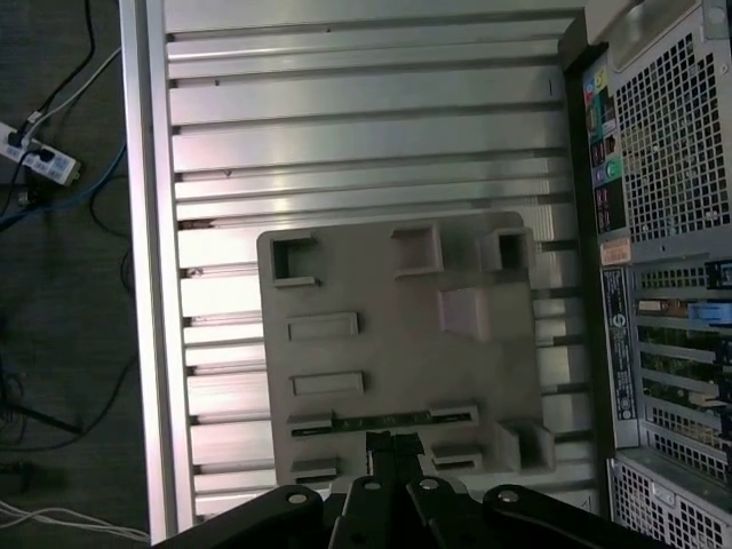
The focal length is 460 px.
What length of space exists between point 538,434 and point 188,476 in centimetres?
27.8

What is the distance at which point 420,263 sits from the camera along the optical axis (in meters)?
0.361

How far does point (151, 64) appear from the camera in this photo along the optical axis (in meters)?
0.376

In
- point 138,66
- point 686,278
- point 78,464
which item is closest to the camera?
point 686,278

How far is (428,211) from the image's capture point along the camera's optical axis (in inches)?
14.80

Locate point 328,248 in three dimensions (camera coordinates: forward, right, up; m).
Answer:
(0.366, -0.028, 0.026)

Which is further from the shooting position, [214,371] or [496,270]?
[214,371]

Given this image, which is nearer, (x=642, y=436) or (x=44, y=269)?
(x=642, y=436)

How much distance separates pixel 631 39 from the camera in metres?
0.303

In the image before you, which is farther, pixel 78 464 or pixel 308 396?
pixel 78 464

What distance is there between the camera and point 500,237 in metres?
0.336

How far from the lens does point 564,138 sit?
1.246 feet

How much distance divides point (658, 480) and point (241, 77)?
44.1 cm

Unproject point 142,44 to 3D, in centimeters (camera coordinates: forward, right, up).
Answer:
(37.6, -18.6, 19.9)

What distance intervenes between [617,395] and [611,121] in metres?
0.209

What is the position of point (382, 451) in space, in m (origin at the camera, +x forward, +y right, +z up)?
(0.142, 0.006, -0.053)

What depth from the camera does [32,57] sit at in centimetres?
122.2

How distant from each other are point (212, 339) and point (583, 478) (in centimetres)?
32.6

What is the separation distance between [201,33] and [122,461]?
116.0 centimetres

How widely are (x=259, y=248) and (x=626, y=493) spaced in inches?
13.63

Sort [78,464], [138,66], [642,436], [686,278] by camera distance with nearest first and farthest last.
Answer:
[686,278]
[642,436]
[138,66]
[78,464]

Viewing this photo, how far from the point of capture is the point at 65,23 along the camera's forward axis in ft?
4.038

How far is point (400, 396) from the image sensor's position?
36.1 cm
